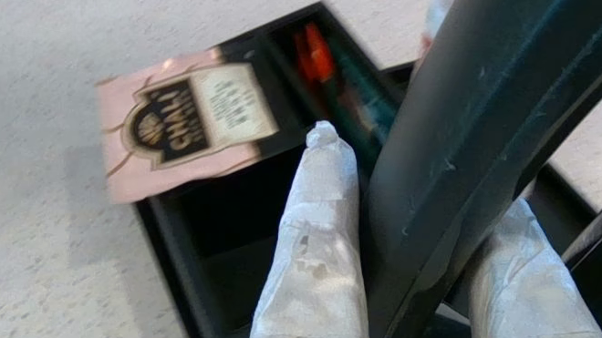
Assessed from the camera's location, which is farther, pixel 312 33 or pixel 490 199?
pixel 312 33

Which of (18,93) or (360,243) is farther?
(18,93)

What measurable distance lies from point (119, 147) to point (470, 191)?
8.73 inches

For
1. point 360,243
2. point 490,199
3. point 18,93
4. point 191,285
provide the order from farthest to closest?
point 18,93
point 191,285
point 360,243
point 490,199

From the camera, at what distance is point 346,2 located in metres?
0.501

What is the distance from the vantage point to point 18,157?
0.370 metres

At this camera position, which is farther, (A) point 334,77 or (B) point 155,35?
(B) point 155,35

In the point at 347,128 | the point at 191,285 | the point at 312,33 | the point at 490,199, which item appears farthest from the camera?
the point at 312,33

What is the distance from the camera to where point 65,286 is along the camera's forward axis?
30.7 cm

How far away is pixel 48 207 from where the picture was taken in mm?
344

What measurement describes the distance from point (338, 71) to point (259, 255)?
0.105m

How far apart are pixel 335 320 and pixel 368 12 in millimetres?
436

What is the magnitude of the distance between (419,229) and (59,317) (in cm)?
24.9

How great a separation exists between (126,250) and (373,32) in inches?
10.38

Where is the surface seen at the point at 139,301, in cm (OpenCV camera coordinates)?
(-8.1, 6.7, 30.1)

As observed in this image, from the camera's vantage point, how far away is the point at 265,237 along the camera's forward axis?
1.050 feet

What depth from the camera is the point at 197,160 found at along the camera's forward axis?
27.2cm

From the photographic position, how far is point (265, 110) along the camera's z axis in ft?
0.936

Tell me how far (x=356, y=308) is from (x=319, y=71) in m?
0.224

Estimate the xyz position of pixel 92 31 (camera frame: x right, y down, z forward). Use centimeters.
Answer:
(-15.2, -10.1, 45.9)

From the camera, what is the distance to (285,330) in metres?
0.086

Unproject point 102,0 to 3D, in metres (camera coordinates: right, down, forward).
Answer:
(-0.154, -0.132, 0.488)

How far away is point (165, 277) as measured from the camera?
296 mm
